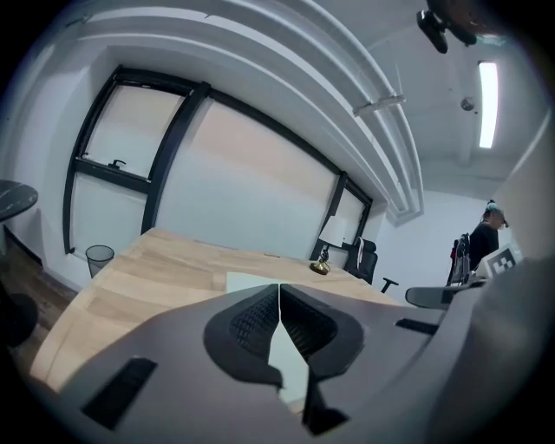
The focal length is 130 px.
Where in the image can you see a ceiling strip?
(487, 104)

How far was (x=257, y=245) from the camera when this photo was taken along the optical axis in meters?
1.16

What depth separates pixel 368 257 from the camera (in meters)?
1.56

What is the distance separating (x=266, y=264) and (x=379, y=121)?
130.0cm

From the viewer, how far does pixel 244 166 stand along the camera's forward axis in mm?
969

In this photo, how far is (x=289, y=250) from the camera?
1330mm

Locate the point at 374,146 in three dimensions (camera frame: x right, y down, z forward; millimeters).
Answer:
(940, -744, 1001)

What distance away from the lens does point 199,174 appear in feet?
2.74

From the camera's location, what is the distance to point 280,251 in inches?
50.69

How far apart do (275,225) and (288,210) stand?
0.19 metres

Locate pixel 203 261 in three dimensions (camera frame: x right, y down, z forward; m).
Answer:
(-0.277, 0.147, 0.440)

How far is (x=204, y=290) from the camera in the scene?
302 mm

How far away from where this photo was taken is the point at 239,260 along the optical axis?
0.57 metres

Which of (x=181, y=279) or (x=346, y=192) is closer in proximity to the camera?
(x=181, y=279)

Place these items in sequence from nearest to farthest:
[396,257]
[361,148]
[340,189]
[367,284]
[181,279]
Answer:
[181,279] → [367,284] → [361,148] → [340,189] → [396,257]

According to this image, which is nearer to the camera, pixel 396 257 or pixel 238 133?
pixel 238 133

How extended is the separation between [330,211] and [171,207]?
151.6 centimetres

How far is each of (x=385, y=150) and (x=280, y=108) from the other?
3.423 feet
